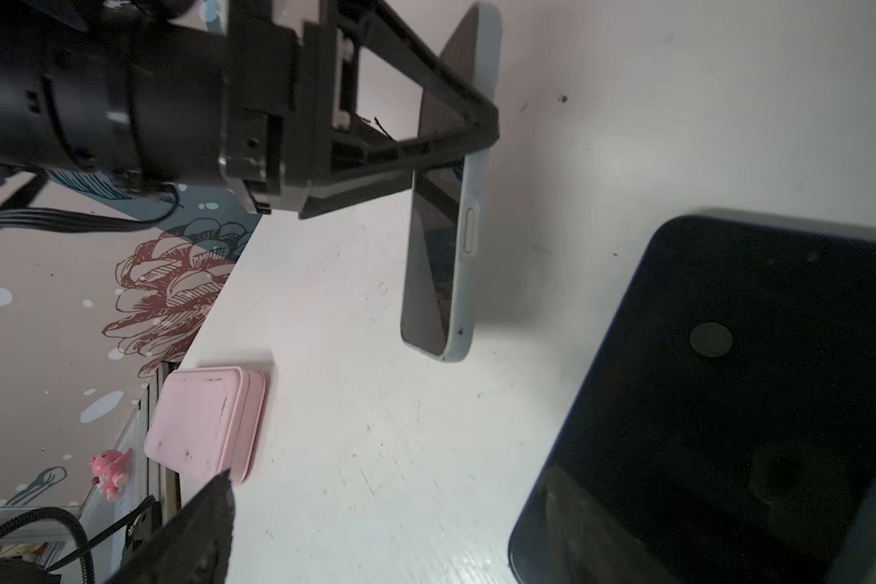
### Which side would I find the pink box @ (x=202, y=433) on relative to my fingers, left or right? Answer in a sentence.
To reach the pink box, the hand has to go left.

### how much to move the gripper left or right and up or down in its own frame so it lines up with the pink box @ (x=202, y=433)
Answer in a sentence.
Aligning the claw with the pink box @ (x=202, y=433) in the gripper's frame takes 16.3 cm left and 16.2 cm down.

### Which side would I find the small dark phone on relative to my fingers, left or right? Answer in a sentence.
To reach the small dark phone, the hand has to go right.

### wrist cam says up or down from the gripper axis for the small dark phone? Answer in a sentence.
In my own camera frame, to point at the small dark phone I have to go up.

